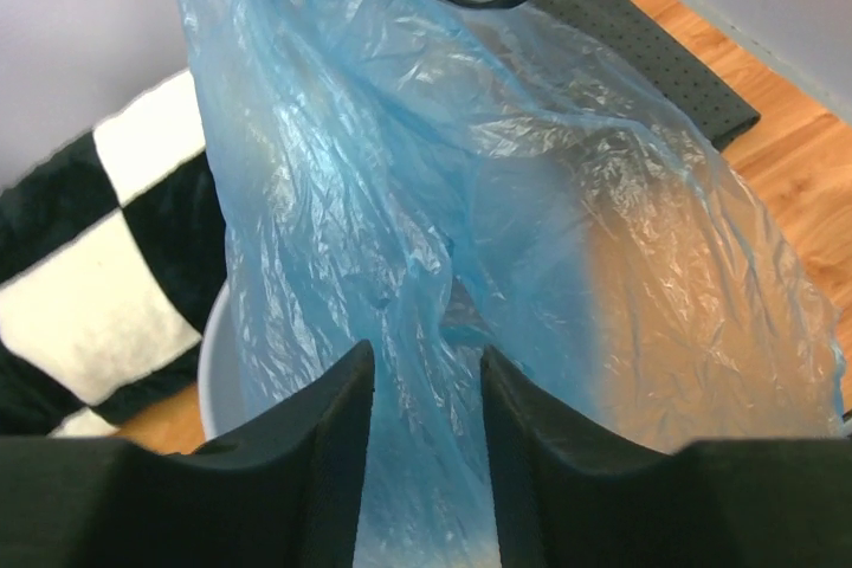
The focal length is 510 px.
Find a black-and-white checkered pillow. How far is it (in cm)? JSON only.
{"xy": [77, 266], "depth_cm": 47.1}
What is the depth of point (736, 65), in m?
0.651
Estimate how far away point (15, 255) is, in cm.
48.4
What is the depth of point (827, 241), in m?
0.545
